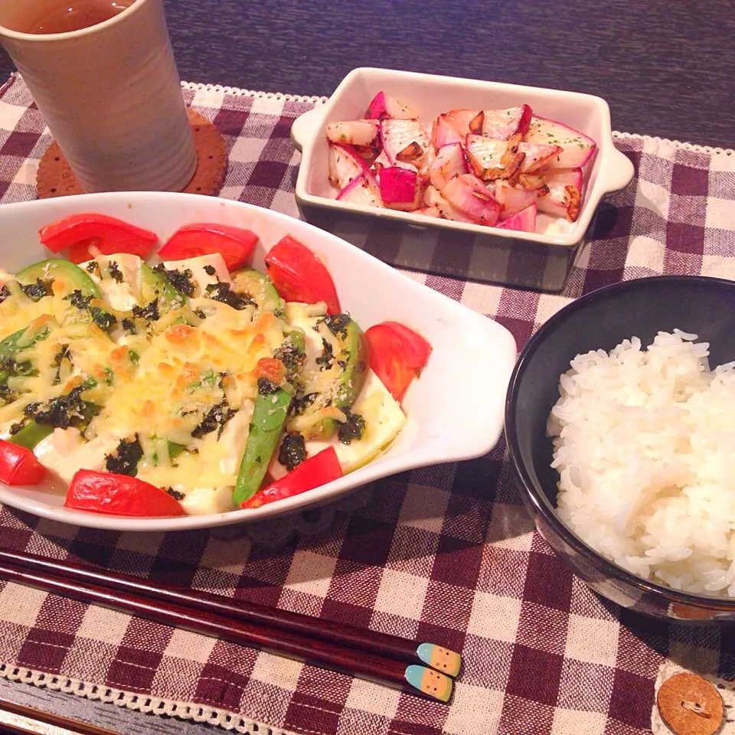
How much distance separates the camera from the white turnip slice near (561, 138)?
About 536 mm.

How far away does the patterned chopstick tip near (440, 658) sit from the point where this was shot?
About 417 mm.

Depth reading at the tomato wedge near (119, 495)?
About 417 mm.

